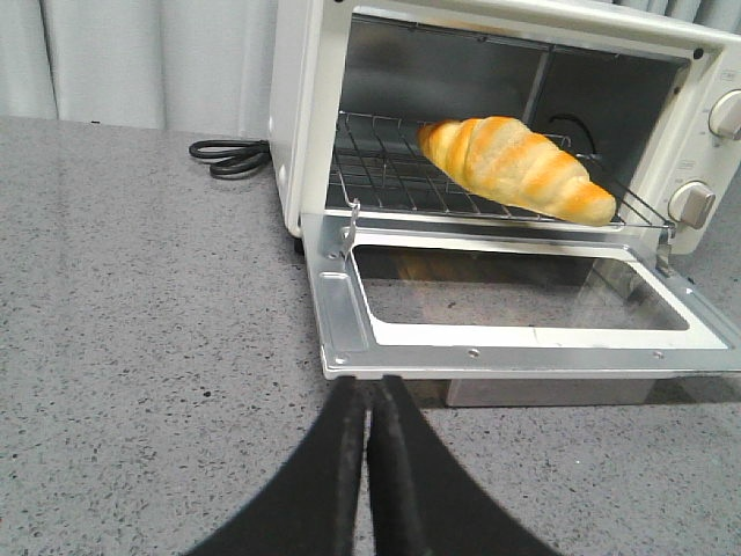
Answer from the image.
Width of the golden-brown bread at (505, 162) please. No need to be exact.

2 inches

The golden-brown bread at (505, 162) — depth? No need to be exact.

15 inches

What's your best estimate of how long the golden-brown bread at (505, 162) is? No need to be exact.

6 inches

